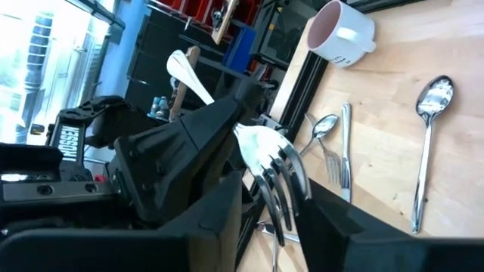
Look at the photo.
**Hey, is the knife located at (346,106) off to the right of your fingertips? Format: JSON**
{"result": true}

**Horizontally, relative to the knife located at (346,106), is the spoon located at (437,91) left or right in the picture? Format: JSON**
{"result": "right"}

